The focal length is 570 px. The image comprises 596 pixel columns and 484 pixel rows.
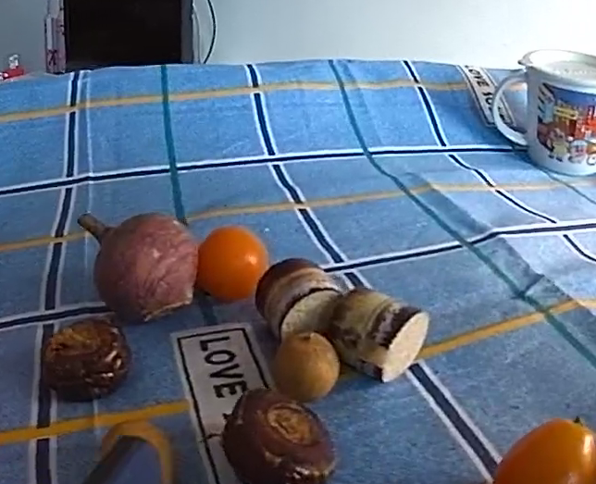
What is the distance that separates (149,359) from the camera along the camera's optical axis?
232 mm

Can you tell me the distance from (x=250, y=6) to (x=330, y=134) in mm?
1296

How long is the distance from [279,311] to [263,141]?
0.788 ft

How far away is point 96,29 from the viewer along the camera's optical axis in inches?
73.00

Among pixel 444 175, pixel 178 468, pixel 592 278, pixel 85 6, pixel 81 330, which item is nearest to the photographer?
pixel 178 468

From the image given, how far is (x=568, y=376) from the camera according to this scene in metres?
0.220

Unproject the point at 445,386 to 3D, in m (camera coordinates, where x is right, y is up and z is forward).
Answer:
(0.060, -0.059, 0.221)

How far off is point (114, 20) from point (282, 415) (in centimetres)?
189.8

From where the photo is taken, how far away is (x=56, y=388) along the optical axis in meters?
0.205

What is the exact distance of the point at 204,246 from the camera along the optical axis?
26.6 centimetres

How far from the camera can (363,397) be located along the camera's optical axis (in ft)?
0.710

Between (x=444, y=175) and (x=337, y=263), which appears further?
(x=444, y=175)

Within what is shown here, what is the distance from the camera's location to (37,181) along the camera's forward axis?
382 mm

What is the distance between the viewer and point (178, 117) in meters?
0.441

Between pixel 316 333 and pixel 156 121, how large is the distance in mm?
275

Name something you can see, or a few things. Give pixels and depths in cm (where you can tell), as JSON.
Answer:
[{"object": "small tan fruit", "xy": [307, 366], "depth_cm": 20.6}, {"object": "printed mug", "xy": [570, 112], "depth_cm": 42.5}, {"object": "dark round fruit", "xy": [278, 443], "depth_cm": 16.2}, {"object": "purple bulb", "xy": [144, 265], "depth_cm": 23.3}, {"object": "small yellow fruit", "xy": [164, 446]}]

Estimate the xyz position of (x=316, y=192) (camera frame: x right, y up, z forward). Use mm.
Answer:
(13, 34, 385)

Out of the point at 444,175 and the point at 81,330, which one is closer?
the point at 81,330
